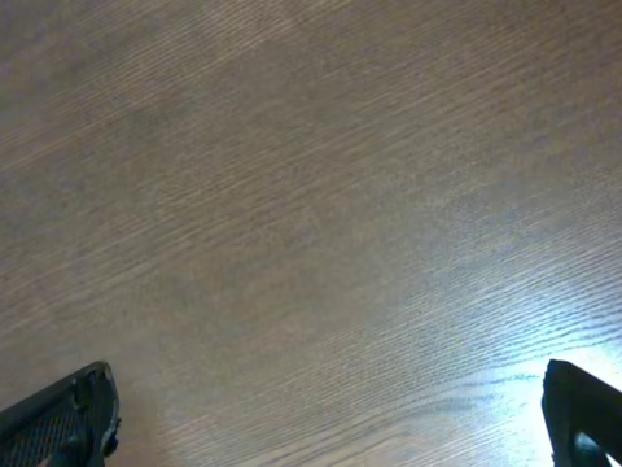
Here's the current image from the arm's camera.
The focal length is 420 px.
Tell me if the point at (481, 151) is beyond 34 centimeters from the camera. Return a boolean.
False

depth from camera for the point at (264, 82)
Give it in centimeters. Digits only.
26.7

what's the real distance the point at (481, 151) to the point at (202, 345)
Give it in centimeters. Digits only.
22.2

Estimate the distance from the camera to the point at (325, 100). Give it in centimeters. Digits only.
26.7

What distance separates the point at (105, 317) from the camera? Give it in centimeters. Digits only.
28.3

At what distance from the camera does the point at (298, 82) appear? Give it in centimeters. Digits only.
26.7

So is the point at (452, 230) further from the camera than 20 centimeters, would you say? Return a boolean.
True

